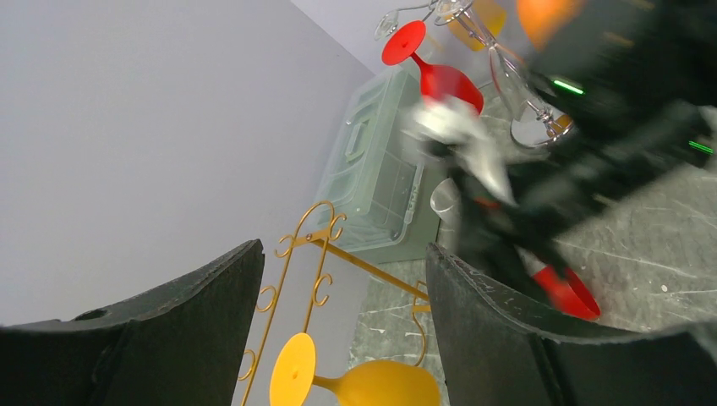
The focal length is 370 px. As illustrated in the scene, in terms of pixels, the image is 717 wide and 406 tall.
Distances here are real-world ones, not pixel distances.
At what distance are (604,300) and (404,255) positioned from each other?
37.0cm

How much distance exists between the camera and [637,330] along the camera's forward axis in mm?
433

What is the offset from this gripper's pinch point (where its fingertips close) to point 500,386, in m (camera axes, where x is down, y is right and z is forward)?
(0.019, 0.035, -0.077)

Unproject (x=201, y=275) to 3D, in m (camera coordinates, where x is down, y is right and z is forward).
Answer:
(0.020, -0.044, 0.102)

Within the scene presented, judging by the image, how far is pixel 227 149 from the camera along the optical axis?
0.740 meters

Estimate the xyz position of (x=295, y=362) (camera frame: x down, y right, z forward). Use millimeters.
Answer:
(153, -60, 354)

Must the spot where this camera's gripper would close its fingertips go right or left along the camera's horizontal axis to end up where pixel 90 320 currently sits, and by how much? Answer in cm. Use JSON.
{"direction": "left", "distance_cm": 4.6}

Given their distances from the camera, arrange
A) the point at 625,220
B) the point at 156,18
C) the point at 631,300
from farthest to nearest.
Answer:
the point at 156,18, the point at 625,220, the point at 631,300

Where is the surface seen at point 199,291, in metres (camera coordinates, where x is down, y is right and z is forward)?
(0.022, -0.040, 0.091)

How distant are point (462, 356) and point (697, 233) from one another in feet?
1.664

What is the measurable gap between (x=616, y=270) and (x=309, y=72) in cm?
74.4

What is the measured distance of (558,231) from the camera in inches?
9.59

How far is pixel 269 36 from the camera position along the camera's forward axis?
843mm

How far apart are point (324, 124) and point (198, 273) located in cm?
81.7

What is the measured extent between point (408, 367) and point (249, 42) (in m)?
0.739

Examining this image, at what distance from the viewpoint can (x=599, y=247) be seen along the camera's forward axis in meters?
0.511

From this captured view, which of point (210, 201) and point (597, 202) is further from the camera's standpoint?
point (210, 201)

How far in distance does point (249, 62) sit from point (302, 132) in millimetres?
189

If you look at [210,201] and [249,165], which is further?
[249,165]

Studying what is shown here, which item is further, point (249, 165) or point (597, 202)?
point (249, 165)

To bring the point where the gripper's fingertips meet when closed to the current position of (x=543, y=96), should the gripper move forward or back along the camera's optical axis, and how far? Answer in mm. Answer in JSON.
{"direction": "forward", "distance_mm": 49}

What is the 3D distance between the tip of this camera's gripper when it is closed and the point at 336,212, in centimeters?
57.2

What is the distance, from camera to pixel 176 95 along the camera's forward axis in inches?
27.60

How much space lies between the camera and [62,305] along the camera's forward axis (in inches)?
21.71

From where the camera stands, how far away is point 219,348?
0.103 meters

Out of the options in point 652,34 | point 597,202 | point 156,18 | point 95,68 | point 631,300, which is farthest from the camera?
point 156,18

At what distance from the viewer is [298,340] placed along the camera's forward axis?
0.362 metres
